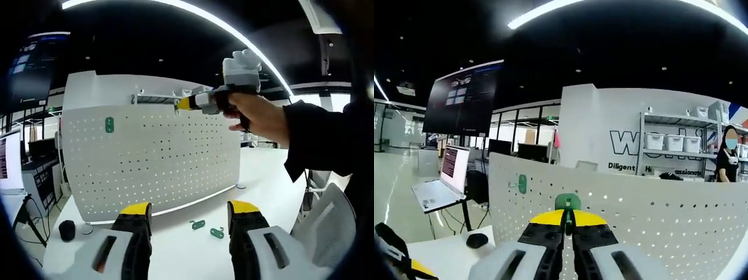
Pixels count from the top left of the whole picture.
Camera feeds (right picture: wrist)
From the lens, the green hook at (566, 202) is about 119 mm away.
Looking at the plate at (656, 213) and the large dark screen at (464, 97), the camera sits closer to the plate.
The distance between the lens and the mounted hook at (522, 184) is 286 mm.
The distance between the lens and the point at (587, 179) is 211 mm.
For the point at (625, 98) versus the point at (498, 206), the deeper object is the point at (625, 98).
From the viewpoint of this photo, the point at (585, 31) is 1511 mm away.
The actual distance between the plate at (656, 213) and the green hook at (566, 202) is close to 147 mm.
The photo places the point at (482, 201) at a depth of 2147 mm.
